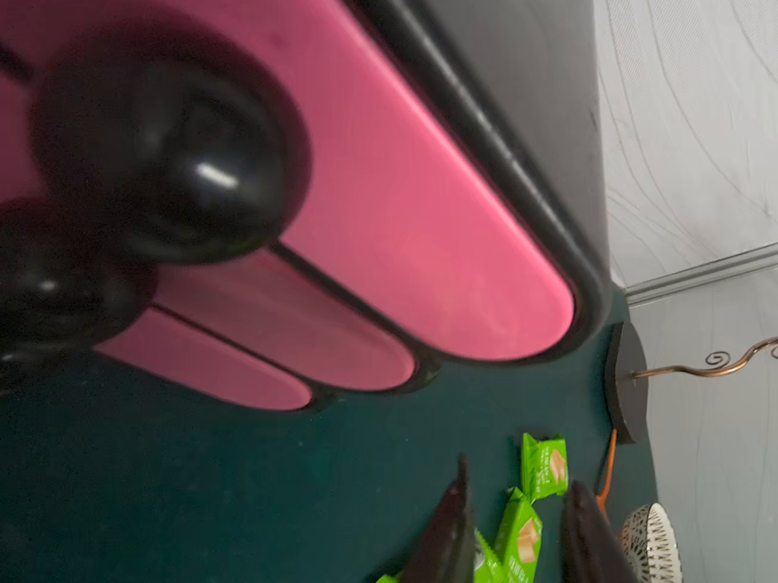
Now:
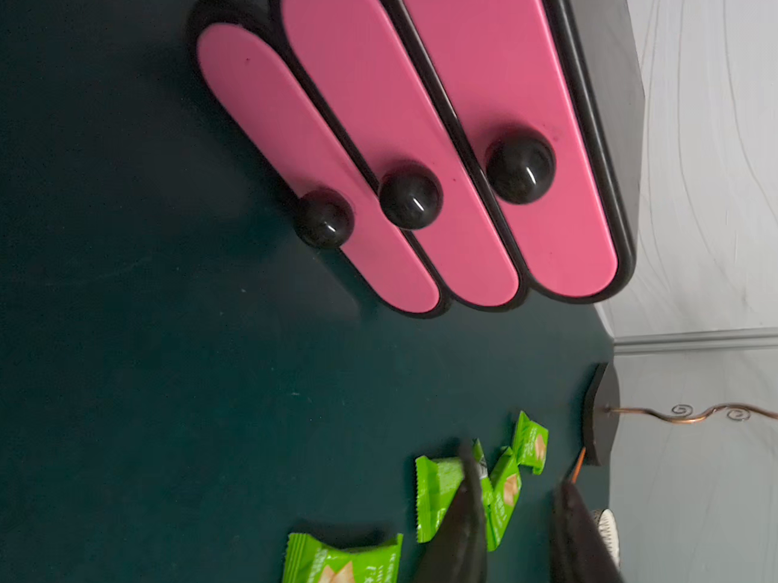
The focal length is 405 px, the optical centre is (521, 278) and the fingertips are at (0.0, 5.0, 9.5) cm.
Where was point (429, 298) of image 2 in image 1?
[299, 397]
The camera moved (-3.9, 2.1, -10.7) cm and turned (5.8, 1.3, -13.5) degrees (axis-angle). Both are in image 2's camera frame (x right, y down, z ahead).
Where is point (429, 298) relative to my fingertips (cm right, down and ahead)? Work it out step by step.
Same point in image 1: (299, 397)
Lens distortion: small
Corrected for the turn = (299, 397) rotated by (-5.8, -1.3, 13.5) degrees = (253, 385)
Shift in x = 253 - 429 = -176 px
Pixels from centre = 253 - 521 = -268 px
Depth = (focal length · move right - pixels from centre · move ahead) / shift = (405 · (-3.9) - (-268) · (-10.7)) / (-176) = (-1579.5 - 2867.6) / (-176) = -4447.1 / (-176) = 25.3 cm
Right of the camera = (x - centre x) · depth / focal length = (429 - 521) · 25.3 / 405 = -5.7 cm
Down from the camera = (y - centre y) · depth / focal length = (298 - 278) · 25.3 / 405 = 1.2 cm
Offset = (right, down, depth) - fingertips = (-5.7, 1.2, 25.3) - (0.0, 5.0, 9.5) = (-5.7, -3.8, 15.8) cm
Would closing now pinch that exact spot? no
